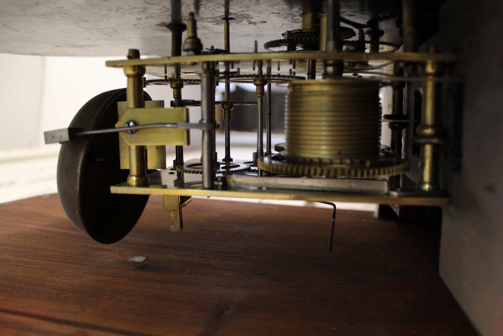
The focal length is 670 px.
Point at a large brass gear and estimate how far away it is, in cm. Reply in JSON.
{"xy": [335, 169], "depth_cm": 31.9}
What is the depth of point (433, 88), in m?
0.311
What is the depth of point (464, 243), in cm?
30.7
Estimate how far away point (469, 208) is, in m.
0.300
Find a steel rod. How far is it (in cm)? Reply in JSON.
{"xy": [207, 119], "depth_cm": 32.7}
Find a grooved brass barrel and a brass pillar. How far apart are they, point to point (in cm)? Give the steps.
Grooved brass barrel: at (333, 120), depth ≈ 32.4 cm
Brass pillar: at (430, 127), depth ≈ 31.2 cm
Gap across the image ≈ 4.4 cm
Depth gap = 32.4 - 31.2 = 1.2 cm
Total distance = √(gap across the image² + depth gap²) = √(4.4² + 1.2²) = 4.6 cm
